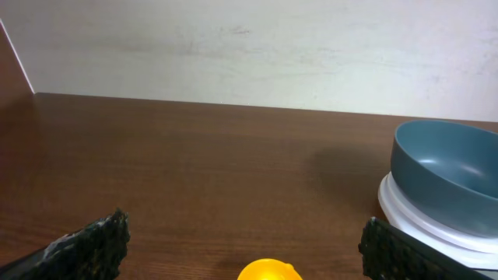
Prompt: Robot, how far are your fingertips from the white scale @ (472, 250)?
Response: about 297 millimetres

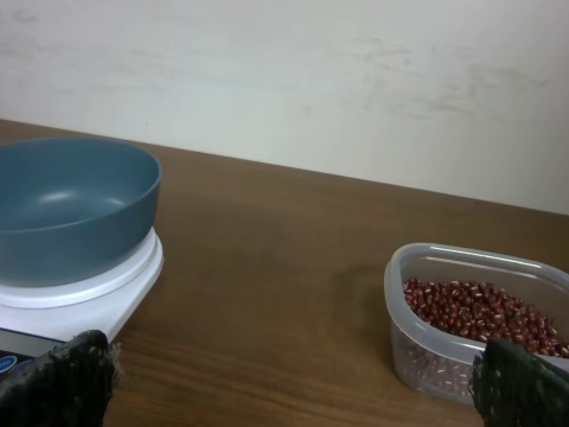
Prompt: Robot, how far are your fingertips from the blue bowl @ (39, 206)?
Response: about 369 millimetres

